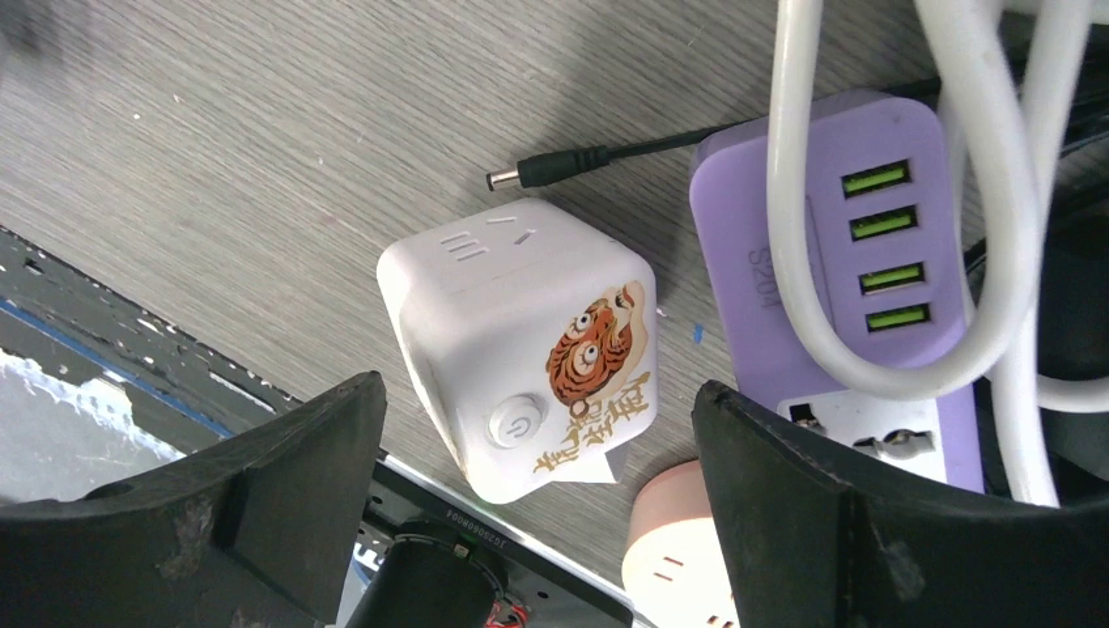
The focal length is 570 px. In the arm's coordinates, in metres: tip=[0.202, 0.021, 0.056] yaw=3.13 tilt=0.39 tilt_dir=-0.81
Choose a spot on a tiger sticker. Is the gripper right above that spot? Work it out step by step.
Tiger sticker: pixel (591, 353)
Where the gripper would land: (536, 389)
Error right in the image ≈ 0.015 m
Error up in the image ≈ 0.019 m
Image right, in the arm's axes = (cos(yaw), sin(yaw)) = (cos(3.13), sin(3.13)) = (-1.000, 0.012)
Image up, in the arm's axes = (-sin(yaw), cos(yaw)) = (-0.012, -1.000)
Move = error right · image right + error up · image up = 0.015 · (-1.000, 0.012) + 0.019 · (-0.012, -1.000) = (-0.015, -0.019) m
Goal = tip + move = (0.202, 0.021) + (-0.015, -0.019) = (0.187, 0.002) m
Distance to move = √((-0.015)² + (-0.019)²) = 0.024 m
Lined up (within 0.02 m)? 0.024 ≥ 0.02, so no
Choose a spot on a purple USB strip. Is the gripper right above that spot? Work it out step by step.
Purple USB strip: pixel (850, 262)
Where the gripper would land: (536, 389)
Error right in the image ≈ 0.065 m
Error up in the image ≈ 0.044 m
Image right, in the arm's axes = (cos(yaw), sin(yaw)) = (cos(3.13), sin(3.13)) = (-1.000, 0.012)
Image up, in the arm's axes = (-sin(yaw), cos(yaw)) = (-0.012, -1.000)
Move = error right · image right + error up · image up = 0.065 · (-1.000, 0.012) + 0.044 · (-0.012, -1.000) = (-0.066, -0.043) m
Goal = tip + move = (0.202, 0.021) + (-0.066, -0.043) = (0.136, -0.022) m
Distance to move = √((-0.066)² + (-0.043)²) = 0.079 m
Lined up (within 0.02 m)? 0.079 ≥ 0.02, so no
